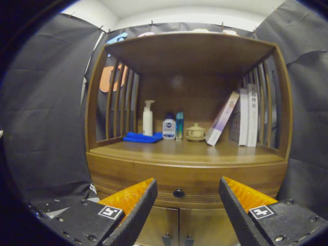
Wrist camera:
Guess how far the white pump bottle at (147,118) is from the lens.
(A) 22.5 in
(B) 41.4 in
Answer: A
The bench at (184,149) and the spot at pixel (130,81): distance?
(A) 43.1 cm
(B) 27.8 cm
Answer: A
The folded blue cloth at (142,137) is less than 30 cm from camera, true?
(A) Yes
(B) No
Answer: B
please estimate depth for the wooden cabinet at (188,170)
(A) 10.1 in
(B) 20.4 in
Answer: A
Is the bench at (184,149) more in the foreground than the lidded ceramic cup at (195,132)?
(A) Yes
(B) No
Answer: A
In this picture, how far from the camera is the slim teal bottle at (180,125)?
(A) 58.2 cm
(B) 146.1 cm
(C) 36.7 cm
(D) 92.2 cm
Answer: A
